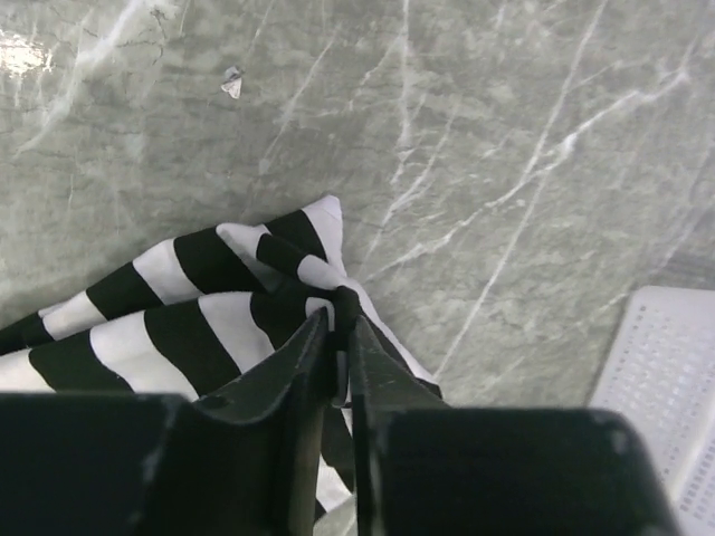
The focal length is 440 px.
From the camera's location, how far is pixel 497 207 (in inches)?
11.33

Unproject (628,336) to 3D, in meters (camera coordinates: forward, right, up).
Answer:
(0.406, 0.256, -0.062)

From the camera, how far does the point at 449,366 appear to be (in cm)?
31.5

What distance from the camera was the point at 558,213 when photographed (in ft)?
1.057

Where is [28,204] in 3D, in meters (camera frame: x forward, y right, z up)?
(0.162, -0.123, 0.025)

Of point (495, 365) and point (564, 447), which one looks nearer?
point (564, 447)

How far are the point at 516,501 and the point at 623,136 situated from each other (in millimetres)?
382

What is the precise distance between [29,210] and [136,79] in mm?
64

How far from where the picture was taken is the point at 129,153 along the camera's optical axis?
173 millimetres

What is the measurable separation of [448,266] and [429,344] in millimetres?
55

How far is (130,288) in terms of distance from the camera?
0.178 meters

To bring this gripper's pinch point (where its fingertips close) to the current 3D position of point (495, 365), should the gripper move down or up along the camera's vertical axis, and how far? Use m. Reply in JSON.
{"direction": "down", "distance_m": 0.057}

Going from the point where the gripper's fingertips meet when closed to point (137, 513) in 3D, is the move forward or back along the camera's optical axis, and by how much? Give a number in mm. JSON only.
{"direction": "back", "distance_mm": 116}

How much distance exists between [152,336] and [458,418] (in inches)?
6.45

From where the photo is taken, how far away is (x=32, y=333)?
0.554 ft

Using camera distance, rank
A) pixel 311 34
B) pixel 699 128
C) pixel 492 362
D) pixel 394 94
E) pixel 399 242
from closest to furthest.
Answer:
1. pixel 311 34
2. pixel 394 94
3. pixel 399 242
4. pixel 492 362
5. pixel 699 128

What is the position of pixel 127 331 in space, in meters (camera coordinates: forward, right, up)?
(0.169, -0.089, -0.023)

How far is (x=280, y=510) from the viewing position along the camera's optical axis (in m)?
0.073

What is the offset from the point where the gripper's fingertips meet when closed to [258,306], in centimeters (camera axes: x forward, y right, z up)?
(3.2, -3.4, 0.3)

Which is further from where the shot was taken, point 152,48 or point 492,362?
point 492,362

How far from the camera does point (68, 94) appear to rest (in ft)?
0.517

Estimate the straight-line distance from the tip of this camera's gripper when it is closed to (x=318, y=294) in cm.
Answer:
3.5

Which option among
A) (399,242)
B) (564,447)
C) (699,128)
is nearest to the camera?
(564,447)

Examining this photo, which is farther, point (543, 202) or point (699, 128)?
point (699, 128)

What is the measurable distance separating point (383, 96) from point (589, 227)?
221 millimetres

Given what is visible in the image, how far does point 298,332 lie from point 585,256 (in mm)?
314

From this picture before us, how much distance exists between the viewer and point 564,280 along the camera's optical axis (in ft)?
1.161
